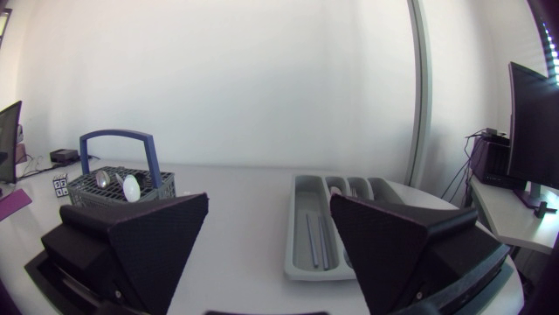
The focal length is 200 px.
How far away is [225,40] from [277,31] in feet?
0.708

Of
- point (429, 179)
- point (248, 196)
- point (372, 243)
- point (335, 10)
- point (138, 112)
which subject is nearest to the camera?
point (372, 243)

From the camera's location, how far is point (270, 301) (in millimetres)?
214

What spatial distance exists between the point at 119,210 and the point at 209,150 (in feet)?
2.608

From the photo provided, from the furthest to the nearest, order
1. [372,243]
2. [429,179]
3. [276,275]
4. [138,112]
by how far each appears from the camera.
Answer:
[429,179]
[138,112]
[276,275]
[372,243]

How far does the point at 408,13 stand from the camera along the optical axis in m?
0.678

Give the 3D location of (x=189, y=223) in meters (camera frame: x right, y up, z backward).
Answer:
(-0.037, -0.034, -0.079)

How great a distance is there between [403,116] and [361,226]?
37.60 inches

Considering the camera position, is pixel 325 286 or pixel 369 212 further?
pixel 325 286

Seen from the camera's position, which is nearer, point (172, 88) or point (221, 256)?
point (221, 256)

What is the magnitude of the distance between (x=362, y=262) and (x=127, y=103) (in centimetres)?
104.0

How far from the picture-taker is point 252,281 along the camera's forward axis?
252 millimetres

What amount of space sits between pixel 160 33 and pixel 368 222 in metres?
1.003

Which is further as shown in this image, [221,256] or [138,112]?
[138,112]

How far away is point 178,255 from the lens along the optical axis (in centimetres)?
6.7

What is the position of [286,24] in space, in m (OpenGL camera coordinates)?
(0.064, 0.507, -0.711)

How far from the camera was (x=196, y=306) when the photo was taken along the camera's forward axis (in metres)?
0.189

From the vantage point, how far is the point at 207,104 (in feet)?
2.543

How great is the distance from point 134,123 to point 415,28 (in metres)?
1.270

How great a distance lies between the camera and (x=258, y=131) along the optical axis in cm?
80.2

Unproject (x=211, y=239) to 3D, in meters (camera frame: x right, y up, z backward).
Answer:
(-0.117, -0.180, -0.349)

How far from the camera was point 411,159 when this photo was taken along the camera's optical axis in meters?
0.618

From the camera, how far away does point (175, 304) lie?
18.4 centimetres
